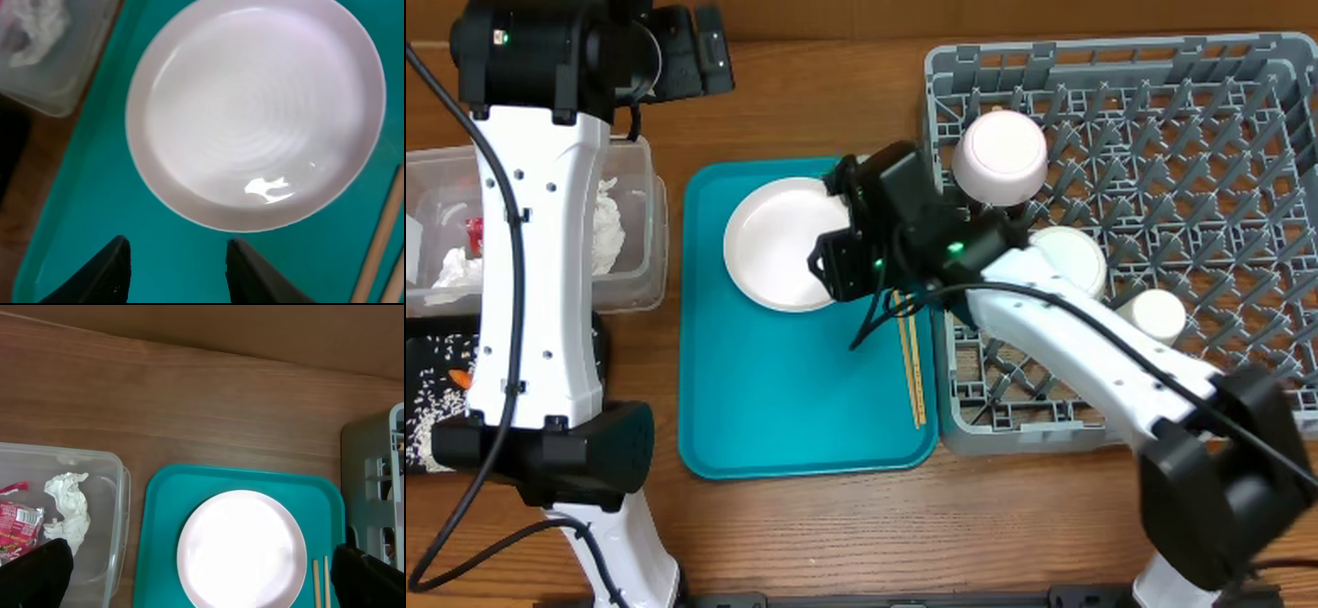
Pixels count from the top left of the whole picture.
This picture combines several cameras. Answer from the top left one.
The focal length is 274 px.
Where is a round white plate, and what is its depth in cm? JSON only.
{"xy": [256, 109], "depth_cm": 21.0}
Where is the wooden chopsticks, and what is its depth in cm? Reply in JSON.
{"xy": [386, 226], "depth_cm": 16.7}
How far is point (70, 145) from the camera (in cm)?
27.6
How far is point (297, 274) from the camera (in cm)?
18.8
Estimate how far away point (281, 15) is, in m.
0.206
